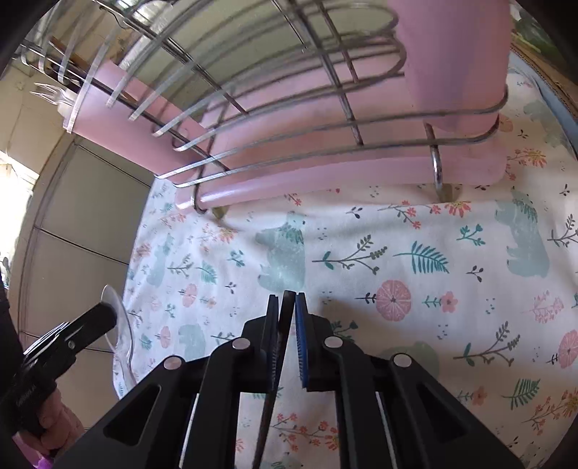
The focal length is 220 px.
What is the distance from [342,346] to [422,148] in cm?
9.9

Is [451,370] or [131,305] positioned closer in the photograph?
[451,370]

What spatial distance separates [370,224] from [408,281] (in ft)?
0.135

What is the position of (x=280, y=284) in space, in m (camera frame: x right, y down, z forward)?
(-0.005, 0.026, 0.145)

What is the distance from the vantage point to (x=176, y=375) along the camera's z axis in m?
0.058

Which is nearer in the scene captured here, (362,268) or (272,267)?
(362,268)

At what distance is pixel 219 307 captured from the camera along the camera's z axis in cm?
16.4

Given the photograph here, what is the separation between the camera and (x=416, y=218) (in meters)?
0.114

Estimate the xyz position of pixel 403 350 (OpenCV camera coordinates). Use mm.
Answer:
(60, 55, 96)

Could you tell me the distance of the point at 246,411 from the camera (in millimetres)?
122

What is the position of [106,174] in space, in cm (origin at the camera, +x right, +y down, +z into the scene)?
(-71.9, -28.4, 63.2)

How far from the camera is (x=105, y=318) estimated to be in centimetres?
10.1

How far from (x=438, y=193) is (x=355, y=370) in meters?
0.110

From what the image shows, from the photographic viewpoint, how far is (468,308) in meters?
0.085

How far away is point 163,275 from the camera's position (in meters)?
0.216

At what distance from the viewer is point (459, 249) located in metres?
0.097

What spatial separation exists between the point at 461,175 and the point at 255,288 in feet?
0.479

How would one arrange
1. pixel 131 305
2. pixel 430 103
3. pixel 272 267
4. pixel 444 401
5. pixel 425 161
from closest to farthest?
1. pixel 444 401
2. pixel 430 103
3. pixel 425 161
4. pixel 272 267
5. pixel 131 305

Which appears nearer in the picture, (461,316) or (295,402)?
(461,316)

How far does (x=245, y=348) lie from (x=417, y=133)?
0.416ft

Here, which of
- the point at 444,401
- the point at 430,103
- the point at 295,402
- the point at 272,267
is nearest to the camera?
the point at 444,401

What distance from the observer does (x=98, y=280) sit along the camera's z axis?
1.950ft

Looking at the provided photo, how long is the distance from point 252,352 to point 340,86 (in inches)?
4.30
